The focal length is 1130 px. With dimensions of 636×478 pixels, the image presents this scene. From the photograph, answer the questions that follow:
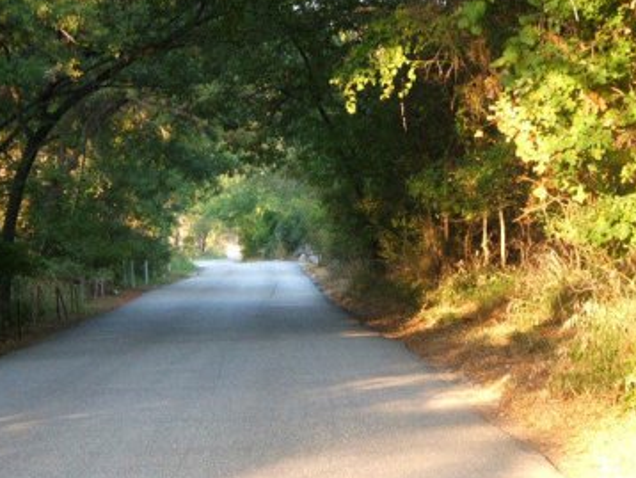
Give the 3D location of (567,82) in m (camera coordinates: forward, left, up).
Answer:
(9.70, -2.10, 1.32)

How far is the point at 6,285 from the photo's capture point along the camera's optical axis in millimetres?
24929

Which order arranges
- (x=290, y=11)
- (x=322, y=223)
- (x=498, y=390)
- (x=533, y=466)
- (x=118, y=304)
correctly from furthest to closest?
(x=322, y=223), (x=118, y=304), (x=290, y=11), (x=498, y=390), (x=533, y=466)

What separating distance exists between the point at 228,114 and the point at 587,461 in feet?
73.4

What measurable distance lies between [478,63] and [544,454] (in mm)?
8280

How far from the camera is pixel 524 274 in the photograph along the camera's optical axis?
2022 centimetres

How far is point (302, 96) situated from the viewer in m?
26.3

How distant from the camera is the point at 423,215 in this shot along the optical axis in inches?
1045

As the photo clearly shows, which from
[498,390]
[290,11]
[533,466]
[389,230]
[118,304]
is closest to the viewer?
[533,466]

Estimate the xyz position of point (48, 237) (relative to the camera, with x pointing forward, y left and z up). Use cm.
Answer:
(3171, 764, 5)

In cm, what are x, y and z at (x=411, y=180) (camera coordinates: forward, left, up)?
(2193, -179, 113)

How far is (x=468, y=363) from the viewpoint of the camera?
52.9ft

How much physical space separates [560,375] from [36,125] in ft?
62.0

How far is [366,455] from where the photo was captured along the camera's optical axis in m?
9.24

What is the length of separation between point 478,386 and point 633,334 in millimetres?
3176

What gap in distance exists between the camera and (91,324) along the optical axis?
1089 inches

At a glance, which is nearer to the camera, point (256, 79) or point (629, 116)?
point (629, 116)

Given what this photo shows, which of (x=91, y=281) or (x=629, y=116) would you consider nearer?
(x=629, y=116)

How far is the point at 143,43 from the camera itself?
2433cm

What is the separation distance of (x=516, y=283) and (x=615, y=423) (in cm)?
1040

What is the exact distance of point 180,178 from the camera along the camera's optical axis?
45.1 metres

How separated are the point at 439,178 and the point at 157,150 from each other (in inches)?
735

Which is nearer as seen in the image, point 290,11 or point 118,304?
point 290,11
